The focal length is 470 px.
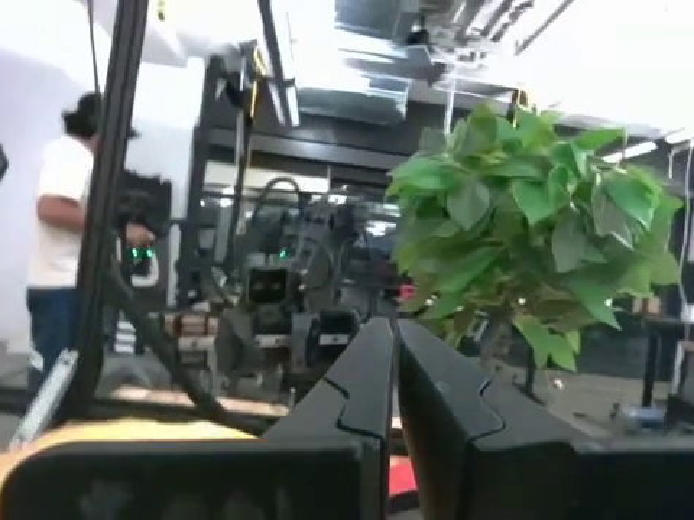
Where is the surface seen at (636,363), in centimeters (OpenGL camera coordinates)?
(301.4, -107.4, -480.1)

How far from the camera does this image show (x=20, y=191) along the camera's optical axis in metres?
3.473

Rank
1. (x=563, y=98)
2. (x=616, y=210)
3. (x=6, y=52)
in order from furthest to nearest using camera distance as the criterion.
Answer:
1. (x=563, y=98)
2. (x=6, y=52)
3. (x=616, y=210)

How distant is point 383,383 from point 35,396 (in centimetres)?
86.9

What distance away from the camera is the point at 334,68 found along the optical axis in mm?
4286

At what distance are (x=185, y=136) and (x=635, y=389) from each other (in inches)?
196.31

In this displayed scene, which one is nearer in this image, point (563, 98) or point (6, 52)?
point (6, 52)

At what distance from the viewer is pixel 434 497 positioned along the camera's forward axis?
77mm

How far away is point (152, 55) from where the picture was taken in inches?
151.01

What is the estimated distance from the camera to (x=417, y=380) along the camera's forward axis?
3.32 inches

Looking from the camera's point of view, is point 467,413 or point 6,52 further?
point 6,52

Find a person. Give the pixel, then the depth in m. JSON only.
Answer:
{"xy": [61, 231], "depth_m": 1.768}

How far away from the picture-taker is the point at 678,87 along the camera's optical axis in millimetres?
3854

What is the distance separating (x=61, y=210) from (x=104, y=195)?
1.204m

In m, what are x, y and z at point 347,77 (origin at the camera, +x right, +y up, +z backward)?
(0.009, 1.701, -4.379)

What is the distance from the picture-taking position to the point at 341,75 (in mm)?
4389

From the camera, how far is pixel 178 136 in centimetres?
393.3

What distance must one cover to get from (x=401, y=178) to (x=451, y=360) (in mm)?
265
